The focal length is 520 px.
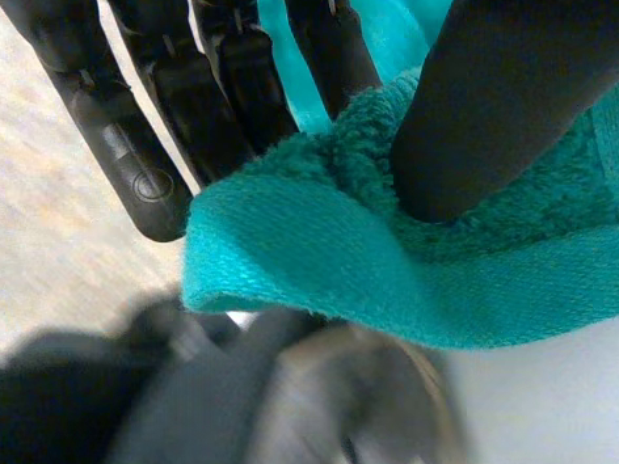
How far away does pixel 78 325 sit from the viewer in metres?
0.49

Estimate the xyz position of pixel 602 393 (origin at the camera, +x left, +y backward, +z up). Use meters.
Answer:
(-0.076, -0.133, -0.042)

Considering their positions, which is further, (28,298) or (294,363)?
(28,298)

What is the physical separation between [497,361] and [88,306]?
1.402ft

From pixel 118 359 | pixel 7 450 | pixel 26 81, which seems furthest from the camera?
pixel 26 81

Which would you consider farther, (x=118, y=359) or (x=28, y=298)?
(x=28, y=298)

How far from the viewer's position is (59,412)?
17.8cm

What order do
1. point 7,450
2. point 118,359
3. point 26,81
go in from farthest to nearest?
point 26,81 > point 118,359 > point 7,450

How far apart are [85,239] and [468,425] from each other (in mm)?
421

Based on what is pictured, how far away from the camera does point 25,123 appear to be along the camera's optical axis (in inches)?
17.88

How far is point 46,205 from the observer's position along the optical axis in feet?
1.53

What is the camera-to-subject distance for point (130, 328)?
0.794 feet

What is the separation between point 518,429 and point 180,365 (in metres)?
0.12

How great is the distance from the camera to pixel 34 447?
6.50 inches

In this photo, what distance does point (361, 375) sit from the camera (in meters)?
0.18

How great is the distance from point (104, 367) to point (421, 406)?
4.63 inches

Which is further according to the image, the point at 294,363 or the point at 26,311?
the point at 26,311

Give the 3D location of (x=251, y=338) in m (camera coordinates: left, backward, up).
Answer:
(0.021, -0.187, -0.039)

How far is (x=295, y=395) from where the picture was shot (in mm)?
172

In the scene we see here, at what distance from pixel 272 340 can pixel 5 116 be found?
0.39 metres

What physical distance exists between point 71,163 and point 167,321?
0.947ft

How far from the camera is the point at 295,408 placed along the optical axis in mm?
170

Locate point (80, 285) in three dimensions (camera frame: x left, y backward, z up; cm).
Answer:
(21.8, -48.4, -5.1)
